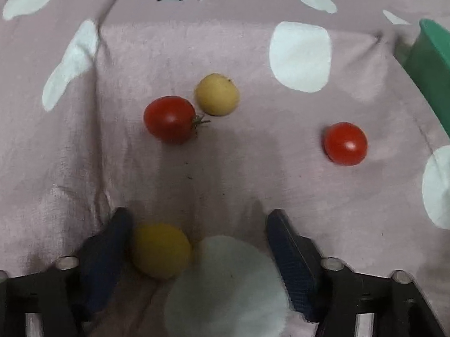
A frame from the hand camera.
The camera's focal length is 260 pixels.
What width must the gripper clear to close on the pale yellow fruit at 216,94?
0.026 meters
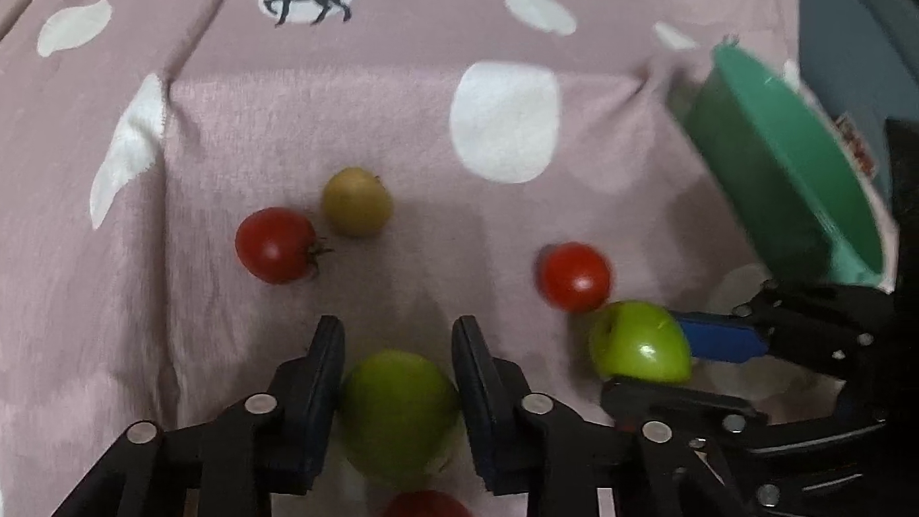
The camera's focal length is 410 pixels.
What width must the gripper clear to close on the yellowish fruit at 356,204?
0.025 meters
